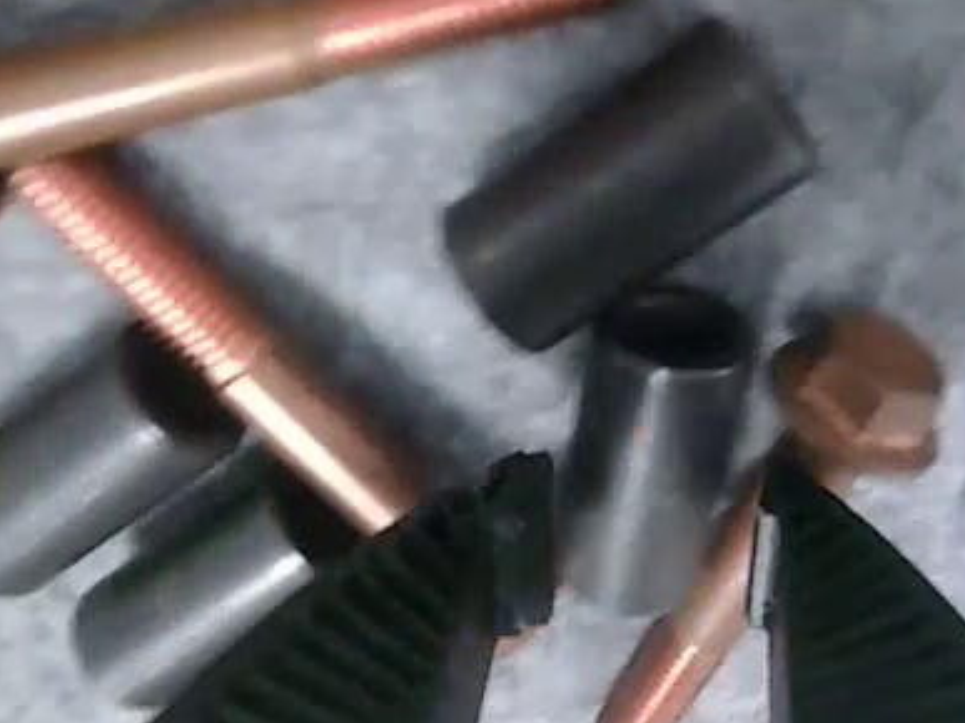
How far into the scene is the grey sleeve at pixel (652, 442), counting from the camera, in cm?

11.9 centimetres

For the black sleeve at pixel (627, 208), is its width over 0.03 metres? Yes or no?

no

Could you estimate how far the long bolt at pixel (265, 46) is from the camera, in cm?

10.5 centimetres

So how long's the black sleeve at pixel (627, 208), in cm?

3.5 centimetres

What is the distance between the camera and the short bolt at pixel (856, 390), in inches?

4.6 inches

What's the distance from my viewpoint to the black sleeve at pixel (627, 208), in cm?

10.6 centimetres

